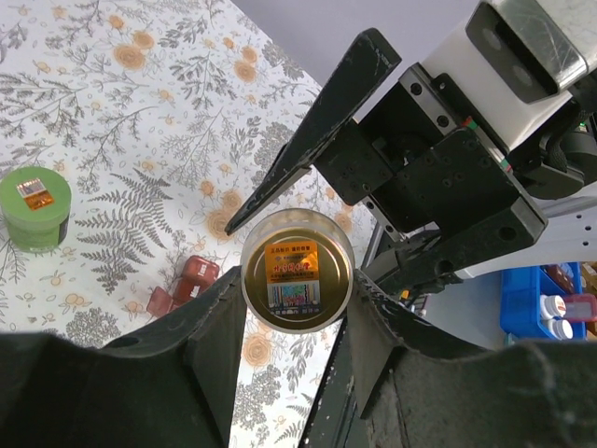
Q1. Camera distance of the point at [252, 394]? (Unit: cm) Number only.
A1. 45.2

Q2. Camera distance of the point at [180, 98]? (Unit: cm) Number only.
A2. 52.4

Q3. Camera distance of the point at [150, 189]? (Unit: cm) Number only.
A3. 45.9

